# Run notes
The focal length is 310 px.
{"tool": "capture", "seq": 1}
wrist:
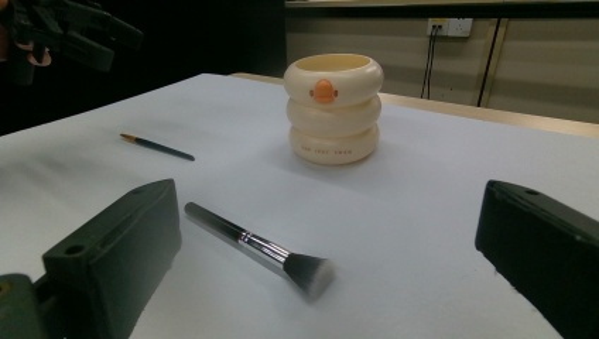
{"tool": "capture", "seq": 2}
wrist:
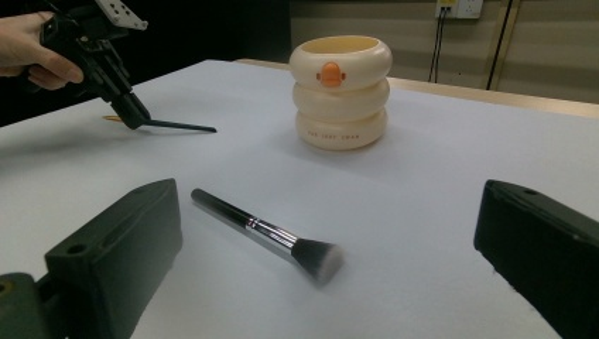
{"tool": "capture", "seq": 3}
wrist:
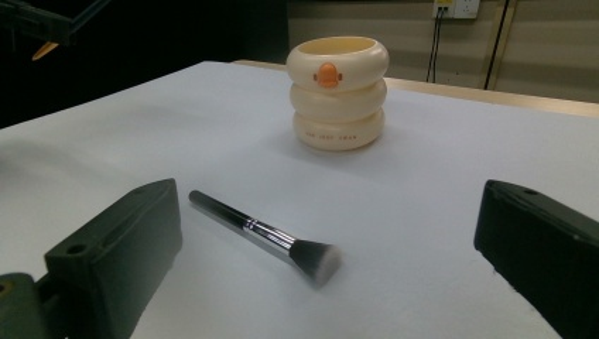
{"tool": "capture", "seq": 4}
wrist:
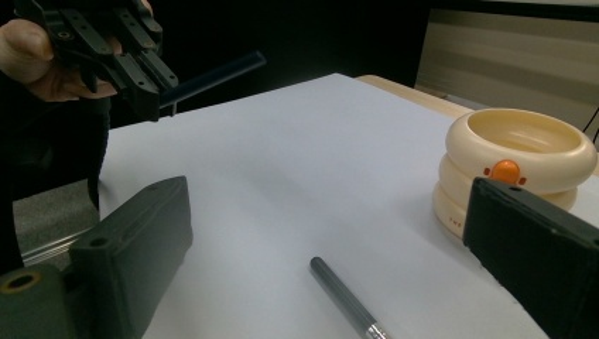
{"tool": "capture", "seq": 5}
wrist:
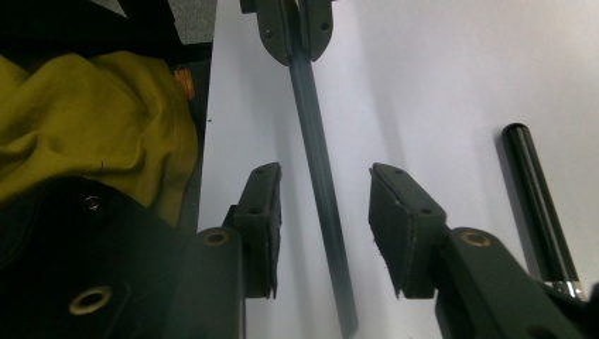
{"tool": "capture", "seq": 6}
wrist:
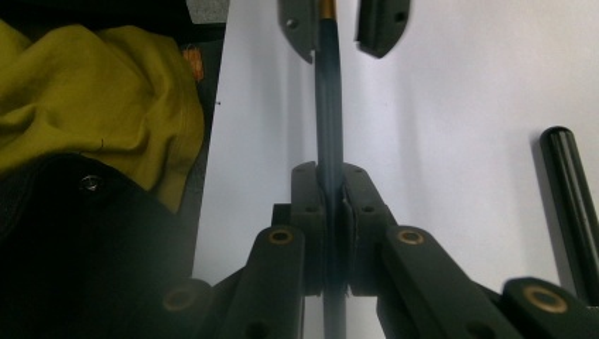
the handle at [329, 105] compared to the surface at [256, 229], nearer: handle at [329, 105]
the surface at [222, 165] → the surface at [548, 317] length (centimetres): 14
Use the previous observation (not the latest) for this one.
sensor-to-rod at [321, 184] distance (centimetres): 9
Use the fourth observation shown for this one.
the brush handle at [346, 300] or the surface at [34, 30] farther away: brush handle at [346, 300]
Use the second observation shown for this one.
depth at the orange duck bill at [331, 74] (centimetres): 27
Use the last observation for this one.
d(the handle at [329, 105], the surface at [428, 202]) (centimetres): 8
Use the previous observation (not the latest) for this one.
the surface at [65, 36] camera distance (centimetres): 28
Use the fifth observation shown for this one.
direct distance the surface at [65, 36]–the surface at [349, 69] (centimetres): 27
